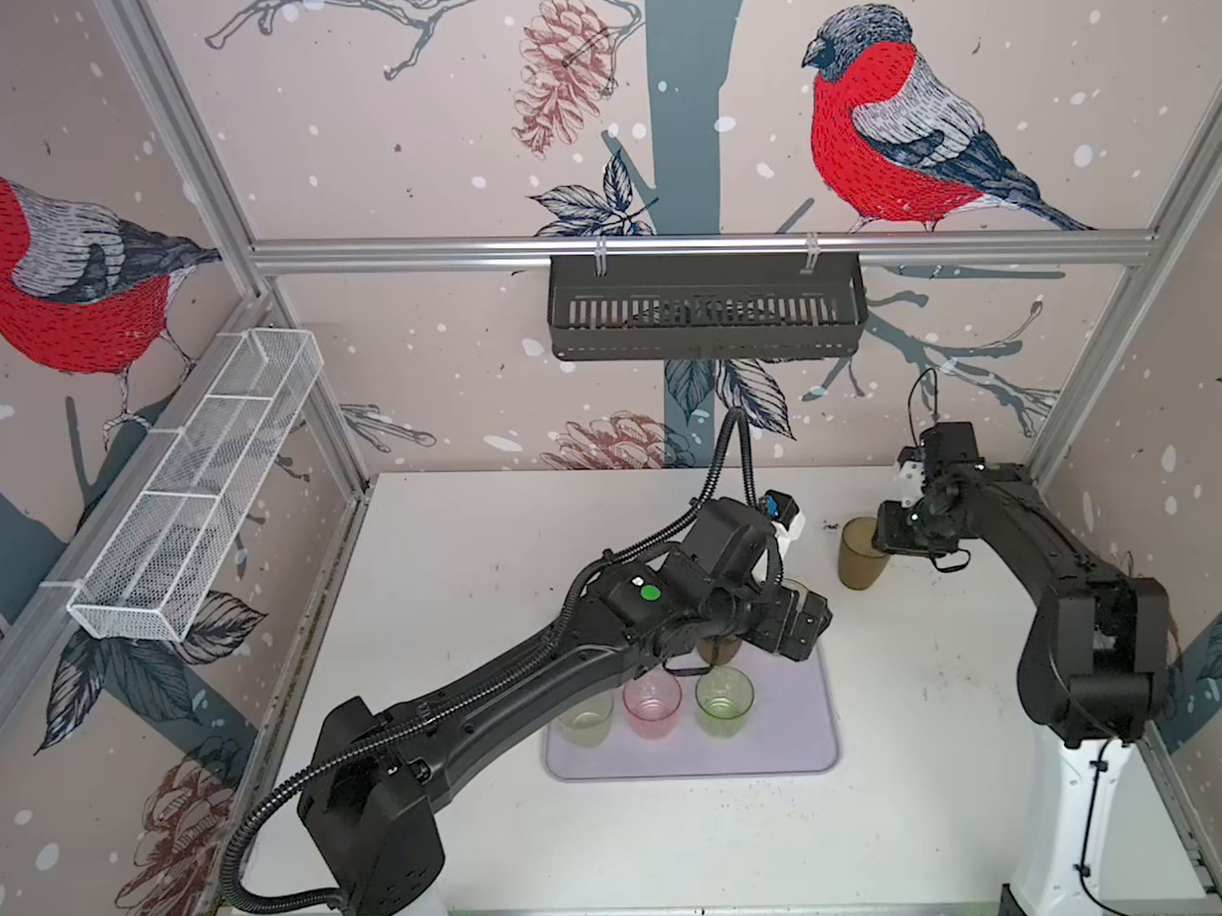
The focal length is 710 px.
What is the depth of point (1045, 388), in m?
1.142
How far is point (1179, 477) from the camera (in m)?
0.925
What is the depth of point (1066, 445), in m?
1.182
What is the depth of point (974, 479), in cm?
75.2
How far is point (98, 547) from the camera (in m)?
0.670
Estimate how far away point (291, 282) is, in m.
0.988
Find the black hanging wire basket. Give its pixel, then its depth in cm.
(809, 306), 95.2 cm
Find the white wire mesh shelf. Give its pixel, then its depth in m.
(158, 561), 0.724 m
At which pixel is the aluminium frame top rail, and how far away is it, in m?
(271, 253), 0.935 m
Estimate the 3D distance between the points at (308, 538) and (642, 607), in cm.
84.0
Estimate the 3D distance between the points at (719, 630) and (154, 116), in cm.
84.4
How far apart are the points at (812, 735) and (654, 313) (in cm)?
64.6
